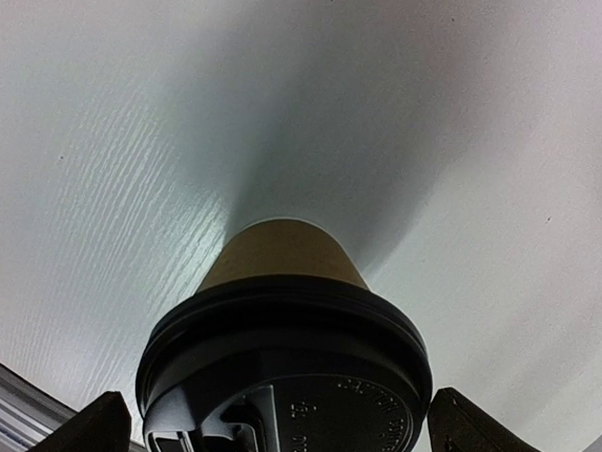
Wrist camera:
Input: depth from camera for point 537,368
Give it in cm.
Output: 22.3 cm
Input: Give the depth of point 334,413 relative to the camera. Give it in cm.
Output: 8.0 cm
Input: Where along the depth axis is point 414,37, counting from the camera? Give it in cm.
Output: 13.9 cm
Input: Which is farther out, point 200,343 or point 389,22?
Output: point 389,22
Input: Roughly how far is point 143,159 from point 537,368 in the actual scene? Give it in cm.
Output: 29.8 cm
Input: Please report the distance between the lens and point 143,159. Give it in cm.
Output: 15.3 cm
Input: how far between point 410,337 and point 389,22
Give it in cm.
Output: 12.6 cm
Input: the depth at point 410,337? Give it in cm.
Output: 9.0 cm
